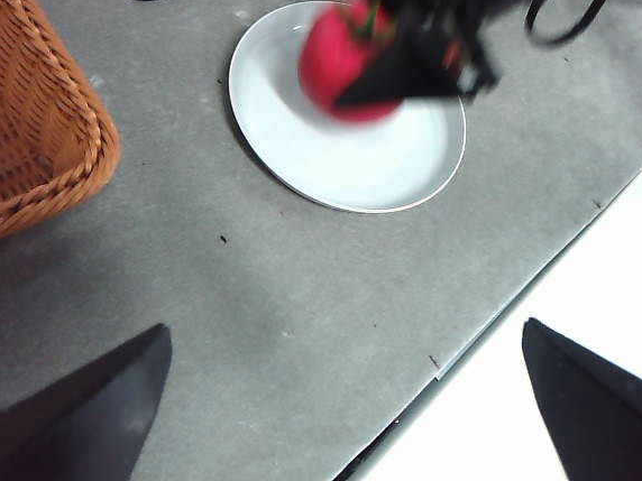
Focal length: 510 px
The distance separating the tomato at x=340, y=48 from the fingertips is 24.1 centimetres.
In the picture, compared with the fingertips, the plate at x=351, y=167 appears higher.
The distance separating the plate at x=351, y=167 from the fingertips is 26.1 centimetres.
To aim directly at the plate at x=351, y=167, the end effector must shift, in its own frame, down.
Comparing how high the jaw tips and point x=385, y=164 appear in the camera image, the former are lower.
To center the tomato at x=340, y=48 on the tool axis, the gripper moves 0.6 centimetres left and 5.5 centimetres up.
